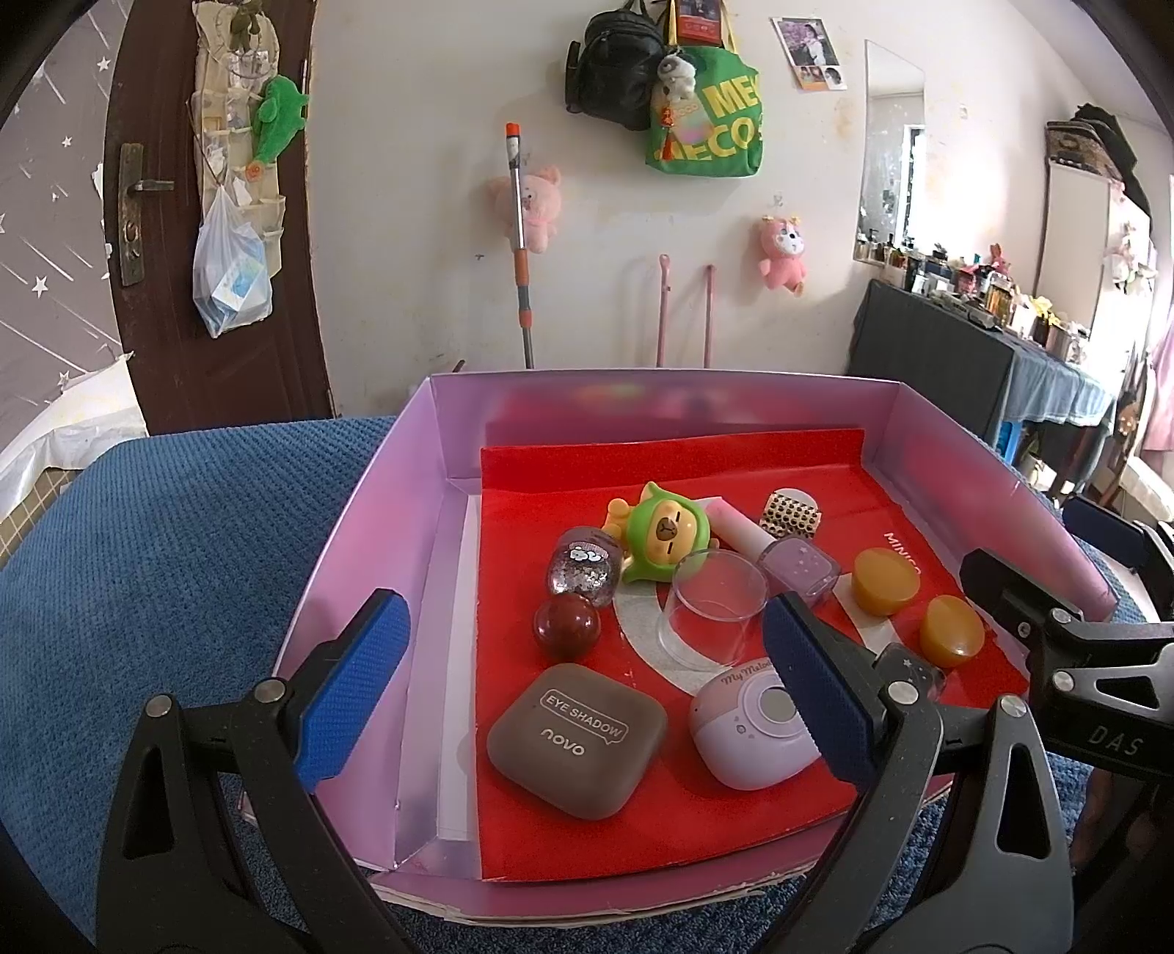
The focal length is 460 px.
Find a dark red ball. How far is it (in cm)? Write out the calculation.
Position in the image: (567, 626)
Edge pixels: (542, 603), (589, 650)
Size in pixels = √((589 - 542)² + (650 - 603)²) = 66 px
Actual size ≈ 2.5 cm
Depth = focal length × actual size / size in pixels = 460 × 2.5 / 66 = 17.4 cm
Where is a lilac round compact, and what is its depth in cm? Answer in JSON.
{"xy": [749, 731], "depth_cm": 11.7}
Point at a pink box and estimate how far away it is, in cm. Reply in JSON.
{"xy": [367, 529], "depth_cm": 14.8}
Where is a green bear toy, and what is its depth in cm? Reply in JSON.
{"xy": [665, 533], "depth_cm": 18.8}
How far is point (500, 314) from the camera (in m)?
1.27
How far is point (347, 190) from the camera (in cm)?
99.5
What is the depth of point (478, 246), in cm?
114.6
